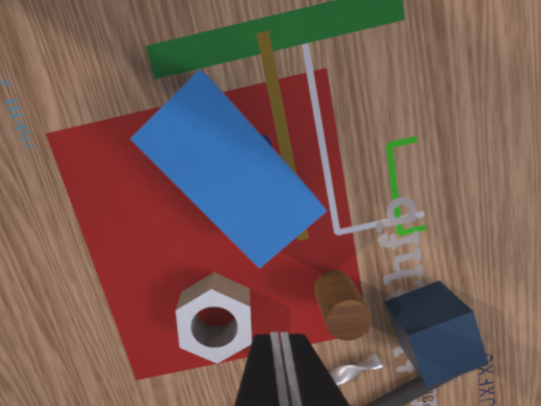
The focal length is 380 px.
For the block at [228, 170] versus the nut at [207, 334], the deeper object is the nut.
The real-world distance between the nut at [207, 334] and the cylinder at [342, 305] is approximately 0.078 m.
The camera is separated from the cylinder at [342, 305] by 0.184 m.
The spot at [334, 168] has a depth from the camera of 0.201 m.
